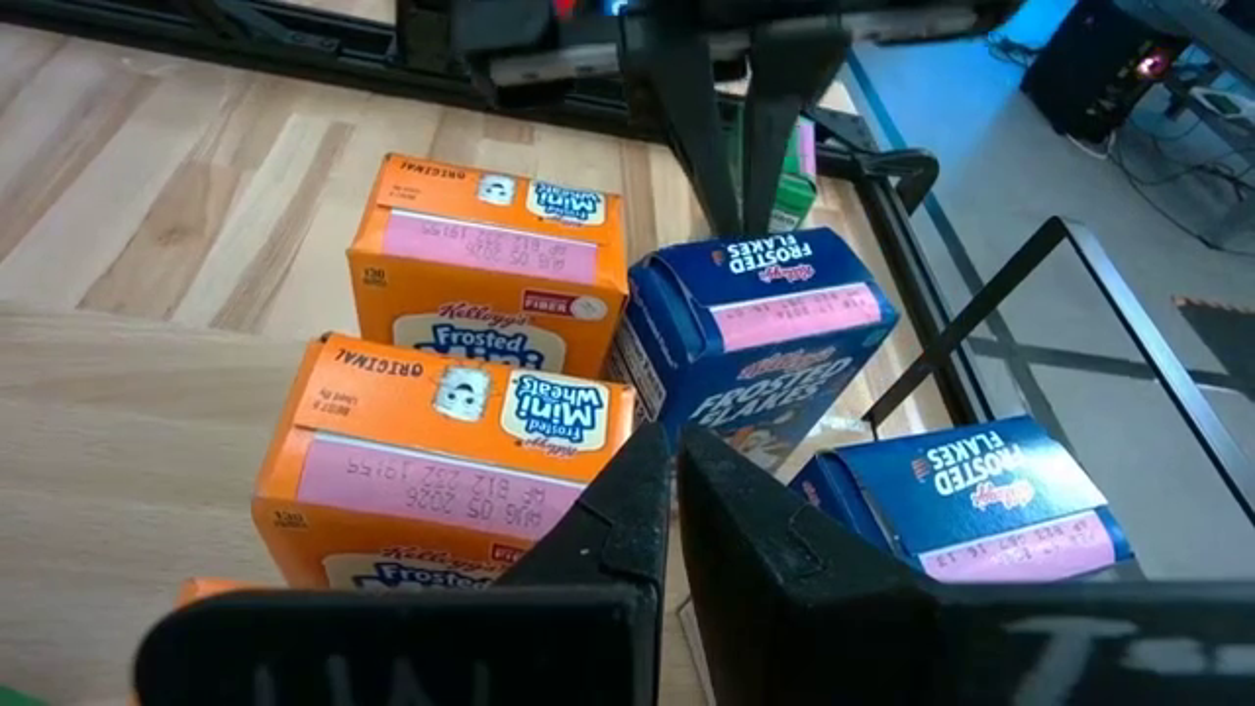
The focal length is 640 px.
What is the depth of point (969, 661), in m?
0.035
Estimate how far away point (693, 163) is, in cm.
21.6
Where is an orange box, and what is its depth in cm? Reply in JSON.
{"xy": [485, 253], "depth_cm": 16.6}
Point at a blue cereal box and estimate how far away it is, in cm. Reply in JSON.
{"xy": [759, 320], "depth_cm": 17.4}
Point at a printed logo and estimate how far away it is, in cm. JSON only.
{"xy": [563, 204], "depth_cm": 18.0}
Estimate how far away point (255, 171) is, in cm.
40.2
